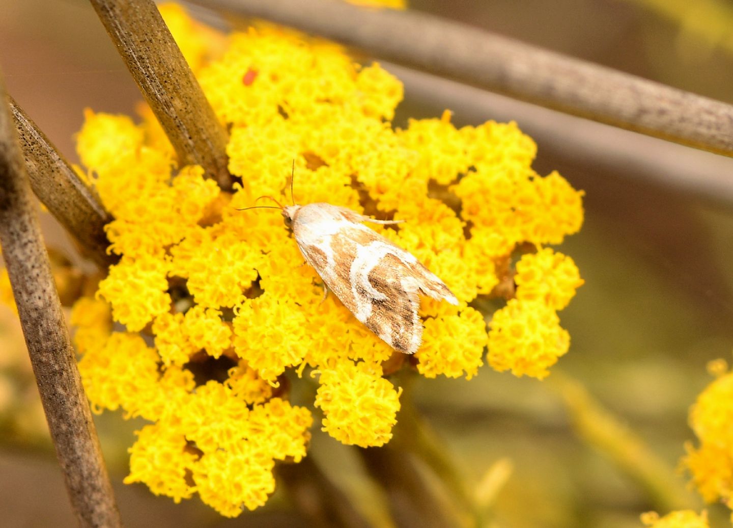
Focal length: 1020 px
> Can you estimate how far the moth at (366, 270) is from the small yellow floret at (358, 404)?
0.3 inches
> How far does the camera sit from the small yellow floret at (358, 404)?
2.0 inches
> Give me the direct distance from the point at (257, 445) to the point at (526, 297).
0.6 inches
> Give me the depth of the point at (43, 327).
1.8 inches
